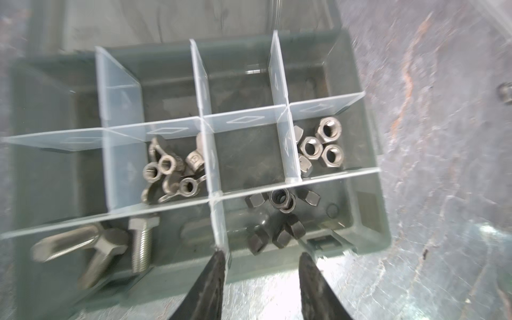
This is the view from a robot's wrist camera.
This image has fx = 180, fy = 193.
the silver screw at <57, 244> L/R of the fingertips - Left.
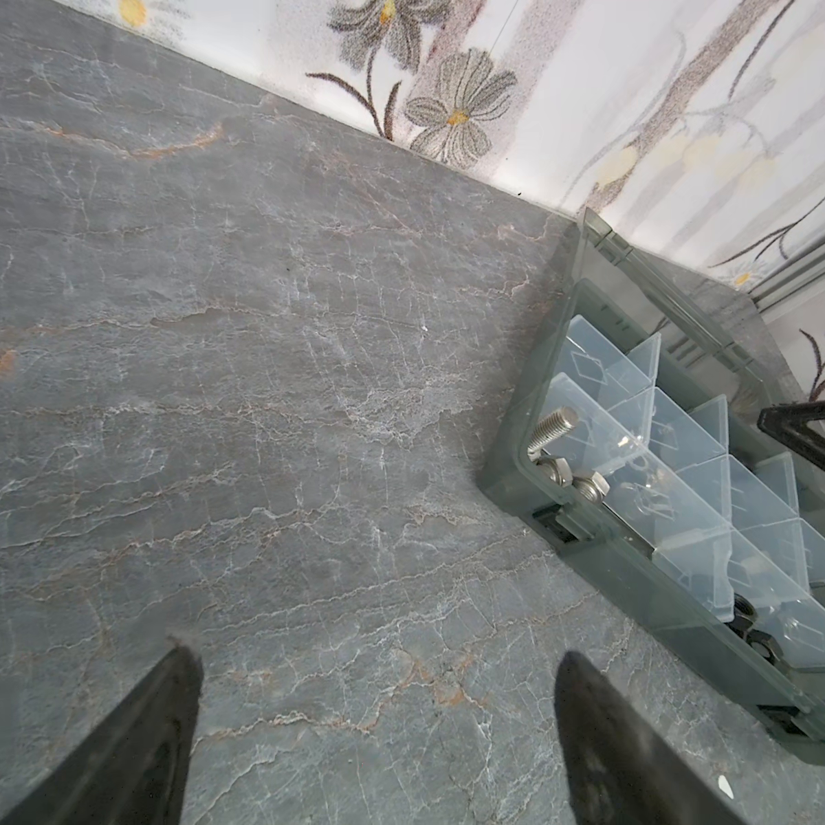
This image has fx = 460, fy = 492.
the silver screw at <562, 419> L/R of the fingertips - Right.
